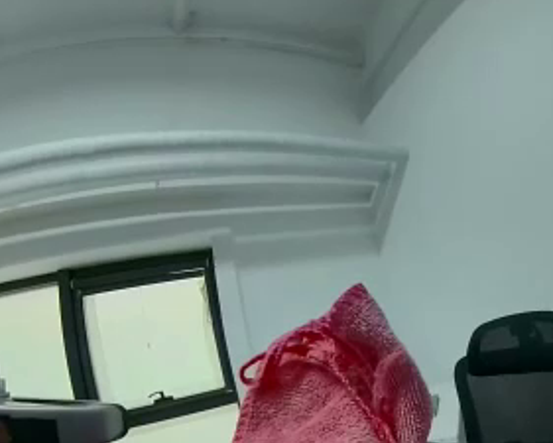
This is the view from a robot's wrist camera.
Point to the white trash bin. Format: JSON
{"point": null}
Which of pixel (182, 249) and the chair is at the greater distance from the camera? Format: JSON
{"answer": "pixel (182, 249)"}
